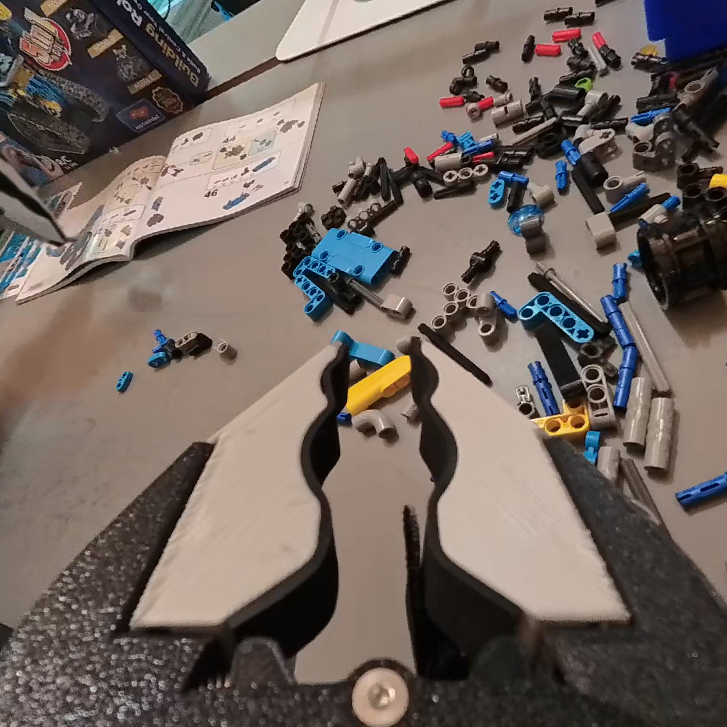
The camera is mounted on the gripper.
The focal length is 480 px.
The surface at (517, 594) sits 63 mm from the camera.
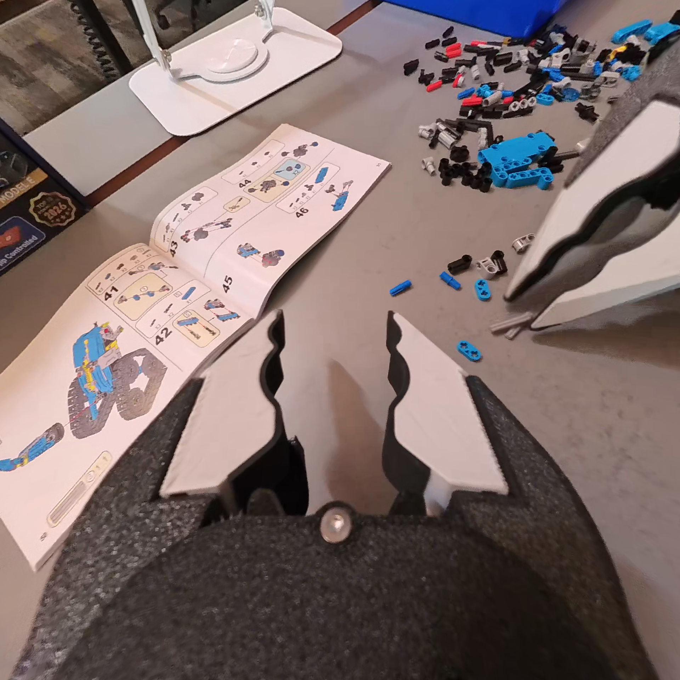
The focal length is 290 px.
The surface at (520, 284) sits 172 mm from the camera.
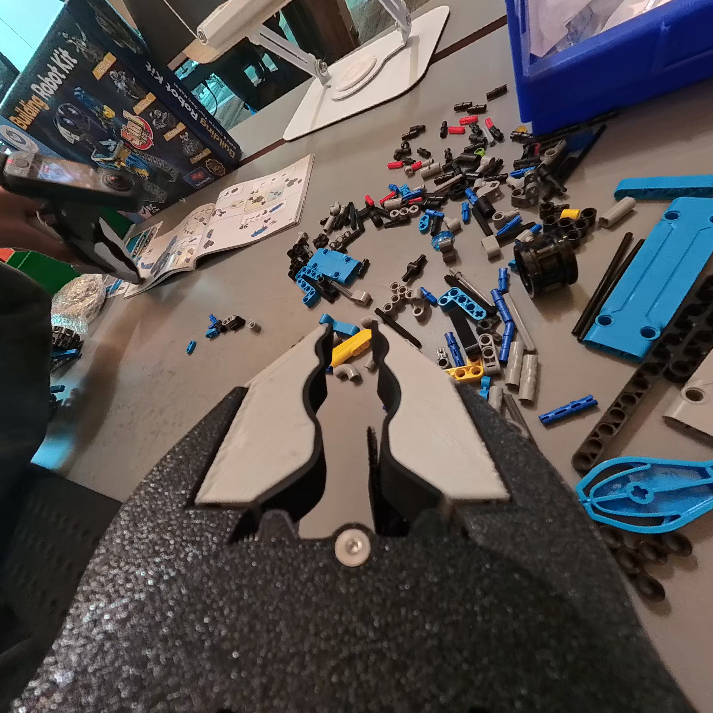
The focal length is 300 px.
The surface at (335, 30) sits 1895 mm from the camera.
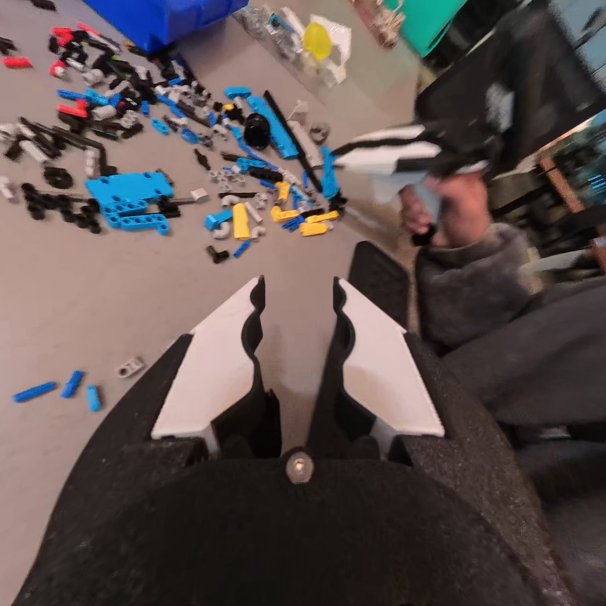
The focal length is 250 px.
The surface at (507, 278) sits 313 mm from the camera.
